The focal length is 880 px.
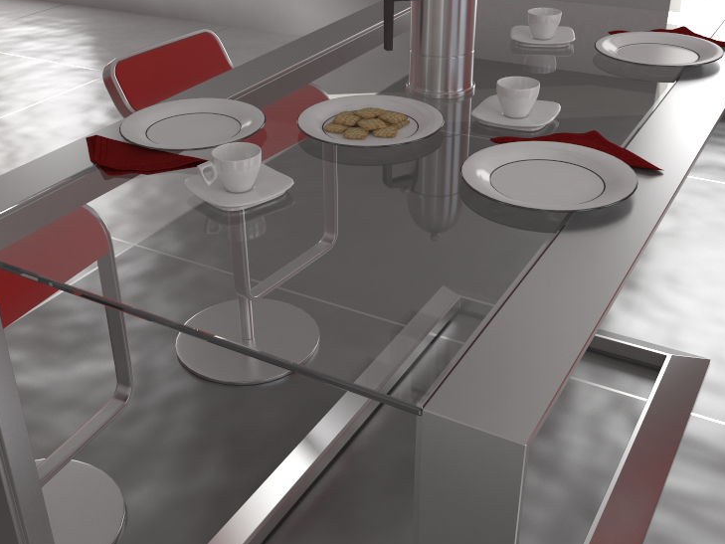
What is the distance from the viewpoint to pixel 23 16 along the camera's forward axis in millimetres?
6016

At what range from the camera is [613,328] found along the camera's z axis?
2.63 metres

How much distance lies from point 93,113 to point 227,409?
2472 mm

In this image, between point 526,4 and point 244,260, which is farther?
point 526,4

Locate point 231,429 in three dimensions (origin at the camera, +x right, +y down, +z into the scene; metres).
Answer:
(-0.33, 0.40, 2.24)

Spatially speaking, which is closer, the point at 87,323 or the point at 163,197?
the point at 163,197

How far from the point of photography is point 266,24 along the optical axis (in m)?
5.54

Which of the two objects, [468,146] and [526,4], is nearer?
[468,146]

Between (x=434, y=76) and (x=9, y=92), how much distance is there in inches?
150

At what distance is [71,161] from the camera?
1.20 meters

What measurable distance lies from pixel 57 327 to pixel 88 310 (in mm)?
117

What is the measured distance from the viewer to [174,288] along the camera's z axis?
909 mm

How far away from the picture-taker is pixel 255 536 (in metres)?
1.87

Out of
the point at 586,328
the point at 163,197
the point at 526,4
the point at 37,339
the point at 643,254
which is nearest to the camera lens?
the point at 586,328

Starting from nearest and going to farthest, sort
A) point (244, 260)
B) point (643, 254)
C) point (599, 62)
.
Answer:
point (244, 260) < point (599, 62) < point (643, 254)

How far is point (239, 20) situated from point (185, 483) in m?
4.16

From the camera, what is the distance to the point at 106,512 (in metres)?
1.97

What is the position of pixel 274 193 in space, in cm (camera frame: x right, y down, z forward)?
(-11, -10, 108)

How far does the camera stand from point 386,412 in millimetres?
2301

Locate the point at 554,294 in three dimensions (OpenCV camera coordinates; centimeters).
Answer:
(19, 2, 90)

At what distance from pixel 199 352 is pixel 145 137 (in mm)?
1322

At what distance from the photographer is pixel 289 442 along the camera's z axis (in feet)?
7.22

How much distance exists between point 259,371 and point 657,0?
1.36 meters
